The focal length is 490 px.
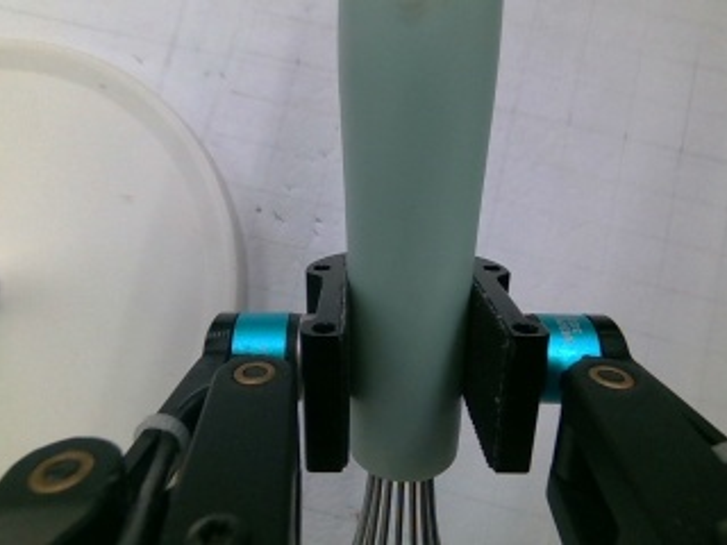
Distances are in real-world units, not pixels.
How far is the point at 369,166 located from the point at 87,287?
0.165m

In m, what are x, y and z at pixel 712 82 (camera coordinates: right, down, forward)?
(0.150, -0.082, 0.213)

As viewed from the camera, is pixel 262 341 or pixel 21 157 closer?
pixel 262 341

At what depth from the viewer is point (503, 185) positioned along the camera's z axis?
207 mm

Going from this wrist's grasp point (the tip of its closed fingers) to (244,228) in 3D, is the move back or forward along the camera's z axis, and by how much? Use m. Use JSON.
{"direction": "forward", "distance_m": 0.090}

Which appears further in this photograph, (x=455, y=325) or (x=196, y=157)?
(x=196, y=157)

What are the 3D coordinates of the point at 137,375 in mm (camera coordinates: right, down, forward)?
(-86, 40, 186)

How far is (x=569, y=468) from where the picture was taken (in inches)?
2.72

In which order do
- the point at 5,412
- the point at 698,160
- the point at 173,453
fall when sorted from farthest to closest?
the point at 698,160 → the point at 5,412 → the point at 173,453

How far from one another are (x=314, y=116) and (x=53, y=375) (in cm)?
14.7

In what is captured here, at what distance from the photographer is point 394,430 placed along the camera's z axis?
0.263 ft

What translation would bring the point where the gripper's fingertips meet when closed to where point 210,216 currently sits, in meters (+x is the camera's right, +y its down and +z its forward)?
(-0.068, -0.030, 0.080)

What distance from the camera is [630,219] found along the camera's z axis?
0.673 ft

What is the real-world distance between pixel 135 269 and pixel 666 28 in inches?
9.73

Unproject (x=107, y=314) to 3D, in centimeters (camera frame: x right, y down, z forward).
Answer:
(-10.0, 1.6, 18.9)

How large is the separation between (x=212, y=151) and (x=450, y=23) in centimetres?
16.5

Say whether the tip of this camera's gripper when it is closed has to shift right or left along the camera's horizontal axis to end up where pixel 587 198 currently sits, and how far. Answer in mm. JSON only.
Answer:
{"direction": "right", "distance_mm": 85}

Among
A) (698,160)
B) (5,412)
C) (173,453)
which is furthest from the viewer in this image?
(698,160)

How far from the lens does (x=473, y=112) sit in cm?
6.7

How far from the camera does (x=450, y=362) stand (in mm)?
80

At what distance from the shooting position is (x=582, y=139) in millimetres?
210

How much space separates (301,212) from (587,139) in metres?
0.125

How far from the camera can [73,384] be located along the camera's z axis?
18.6 centimetres

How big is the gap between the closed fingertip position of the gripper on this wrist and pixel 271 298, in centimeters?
9.8

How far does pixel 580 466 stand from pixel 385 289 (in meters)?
0.036

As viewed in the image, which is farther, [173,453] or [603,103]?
[603,103]

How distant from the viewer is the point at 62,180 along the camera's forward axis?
196mm
